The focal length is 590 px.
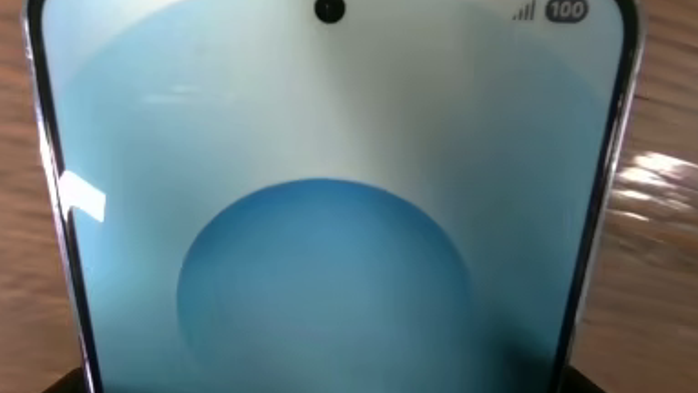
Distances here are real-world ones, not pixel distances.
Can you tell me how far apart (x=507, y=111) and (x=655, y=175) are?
0.039 metres

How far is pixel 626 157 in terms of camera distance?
0.090 m

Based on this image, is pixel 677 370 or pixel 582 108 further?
pixel 677 370

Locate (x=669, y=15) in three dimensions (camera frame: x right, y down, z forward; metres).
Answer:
(0.044, -0.025, 0.082)

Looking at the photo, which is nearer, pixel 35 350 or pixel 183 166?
pixel 183 166

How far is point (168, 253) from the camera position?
7.1cm

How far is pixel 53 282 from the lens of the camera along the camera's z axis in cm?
8.7

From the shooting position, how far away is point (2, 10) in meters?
0.071

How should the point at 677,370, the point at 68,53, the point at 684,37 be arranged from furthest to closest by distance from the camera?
1. the point at 677,370
2. the point at 684,37
3. the point at 68,53

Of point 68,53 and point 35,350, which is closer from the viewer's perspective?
point 68,53

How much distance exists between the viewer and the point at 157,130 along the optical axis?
0.065 metres

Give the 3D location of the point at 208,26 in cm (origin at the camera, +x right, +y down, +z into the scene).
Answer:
(-1.5, -1.8, 6.1)

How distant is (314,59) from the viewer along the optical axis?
0.063m

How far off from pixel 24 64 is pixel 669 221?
9.8 centimetres

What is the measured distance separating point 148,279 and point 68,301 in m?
0.025

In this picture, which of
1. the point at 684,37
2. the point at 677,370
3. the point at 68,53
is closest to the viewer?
the point at 68,53

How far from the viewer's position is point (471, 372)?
0.081 meters

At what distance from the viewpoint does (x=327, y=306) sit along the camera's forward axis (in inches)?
2.98

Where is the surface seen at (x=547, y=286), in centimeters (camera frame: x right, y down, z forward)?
(2.5, 1.2, 7.7)

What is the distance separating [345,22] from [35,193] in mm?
51

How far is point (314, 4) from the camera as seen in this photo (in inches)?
2.44

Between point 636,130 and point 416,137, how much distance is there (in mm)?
41
